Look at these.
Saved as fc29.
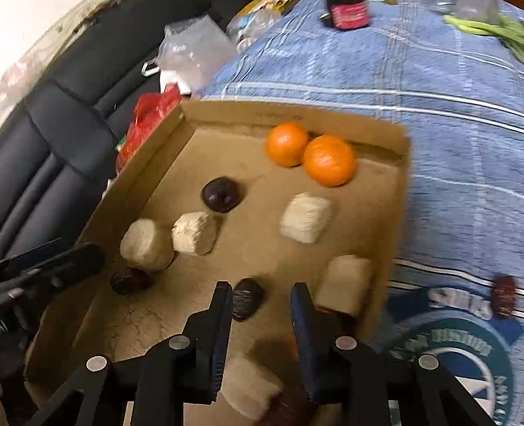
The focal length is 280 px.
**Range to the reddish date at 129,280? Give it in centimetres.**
17 centimetres.

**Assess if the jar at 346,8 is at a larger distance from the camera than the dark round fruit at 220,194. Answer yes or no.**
Yes.

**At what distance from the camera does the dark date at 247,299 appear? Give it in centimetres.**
15 centimetres.

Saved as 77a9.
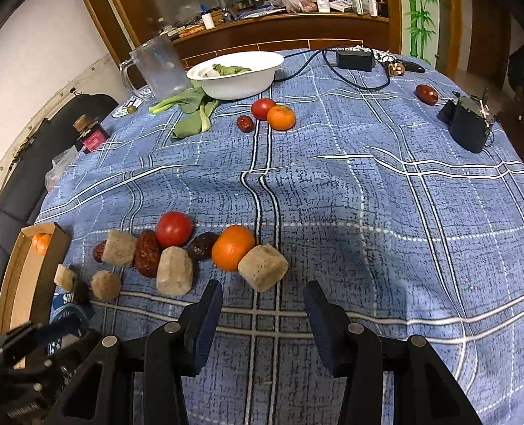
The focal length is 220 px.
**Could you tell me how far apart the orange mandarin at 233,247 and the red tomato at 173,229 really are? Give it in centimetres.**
6 centimetres.

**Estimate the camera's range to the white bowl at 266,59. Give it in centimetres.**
30 centimetres.

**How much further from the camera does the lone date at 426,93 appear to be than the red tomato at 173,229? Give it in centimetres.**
6 centimetres.

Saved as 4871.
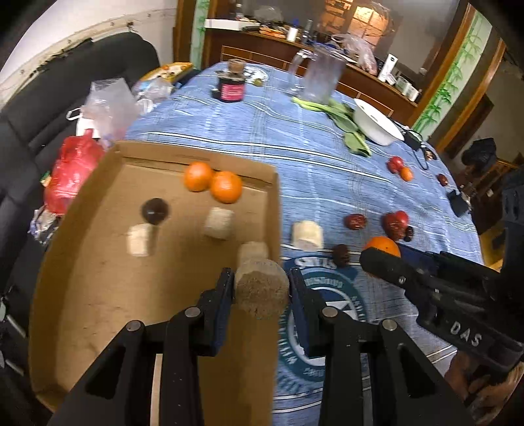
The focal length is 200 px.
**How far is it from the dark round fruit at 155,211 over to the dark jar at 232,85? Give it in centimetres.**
29 centimetres.

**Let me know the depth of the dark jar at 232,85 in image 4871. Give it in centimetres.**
32 centimetres.

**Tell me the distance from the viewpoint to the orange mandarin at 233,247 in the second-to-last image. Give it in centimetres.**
14 centimetres.

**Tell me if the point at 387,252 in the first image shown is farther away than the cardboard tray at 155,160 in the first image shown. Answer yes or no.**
No.

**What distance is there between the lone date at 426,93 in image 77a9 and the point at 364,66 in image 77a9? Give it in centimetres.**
14 centimetres.

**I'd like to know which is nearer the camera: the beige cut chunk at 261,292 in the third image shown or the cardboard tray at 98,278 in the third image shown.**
The beige cut chunk.

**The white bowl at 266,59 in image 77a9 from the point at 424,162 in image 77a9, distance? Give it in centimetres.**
29 centimetres.

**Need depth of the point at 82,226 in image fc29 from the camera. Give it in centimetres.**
83 centimetres.

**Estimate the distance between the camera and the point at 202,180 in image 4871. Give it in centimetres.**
20 centimetres.

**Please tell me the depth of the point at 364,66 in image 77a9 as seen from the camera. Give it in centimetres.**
31 centimetres.

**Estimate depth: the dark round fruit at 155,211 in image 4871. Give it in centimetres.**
17 centimetres.

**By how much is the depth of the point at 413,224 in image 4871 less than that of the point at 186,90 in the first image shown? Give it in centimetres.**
38 centimetres.

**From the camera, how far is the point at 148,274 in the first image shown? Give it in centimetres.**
19 centimetres.

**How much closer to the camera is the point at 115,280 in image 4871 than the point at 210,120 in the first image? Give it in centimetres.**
10 centimetres.

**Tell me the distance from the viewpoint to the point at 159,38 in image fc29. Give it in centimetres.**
80 centimetres.

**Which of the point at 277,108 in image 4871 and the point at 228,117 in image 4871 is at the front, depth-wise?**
The point at 228,117 in image 4871.

